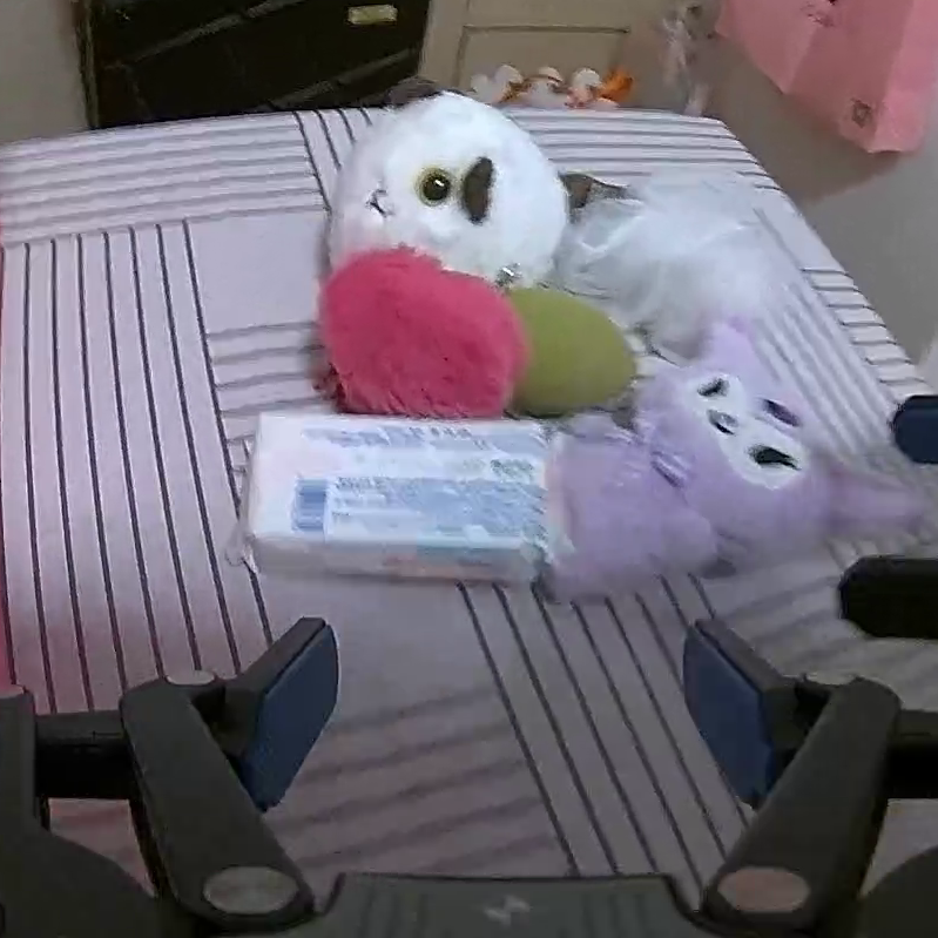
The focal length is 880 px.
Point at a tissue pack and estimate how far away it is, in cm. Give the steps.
Position in the image: (405, 498)
Edge pixels: (243, 489), (559, 506)
Span in pixels = sqrt((559 - 243)^2 + (506 - 489)^2) = 316 px
Real span: about 8.4 cm
Distance from the camera = focal length * real span / span in pixels = 880 * 8.4 / 316 = 23.4 cm
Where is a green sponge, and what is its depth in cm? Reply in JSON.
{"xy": [572, 355], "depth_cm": 26.3}
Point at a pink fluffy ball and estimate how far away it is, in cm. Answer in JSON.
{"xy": [423, 343], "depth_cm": 23.2}
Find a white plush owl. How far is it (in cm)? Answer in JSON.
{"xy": [458, 184], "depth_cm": 25.3}
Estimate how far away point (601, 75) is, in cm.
124.5
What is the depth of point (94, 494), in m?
0.233
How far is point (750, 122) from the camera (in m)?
1.094
